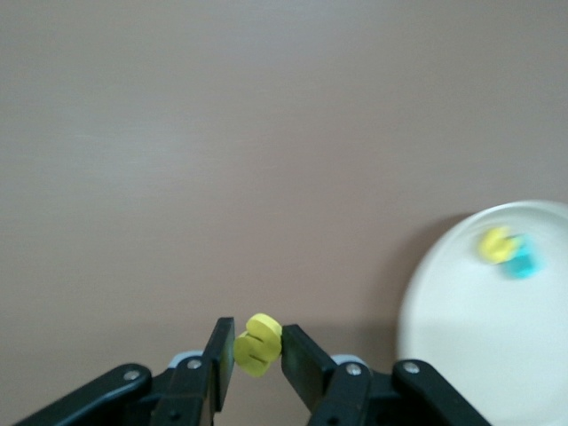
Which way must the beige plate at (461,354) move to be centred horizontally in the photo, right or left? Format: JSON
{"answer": "left"}

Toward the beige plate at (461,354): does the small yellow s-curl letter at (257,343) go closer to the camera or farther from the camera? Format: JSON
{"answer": "farther"}

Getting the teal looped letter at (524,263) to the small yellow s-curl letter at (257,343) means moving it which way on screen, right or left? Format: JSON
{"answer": "left"}

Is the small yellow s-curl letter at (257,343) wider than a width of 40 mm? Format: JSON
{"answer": false}

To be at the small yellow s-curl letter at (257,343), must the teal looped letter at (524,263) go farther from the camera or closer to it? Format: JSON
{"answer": "closer"}

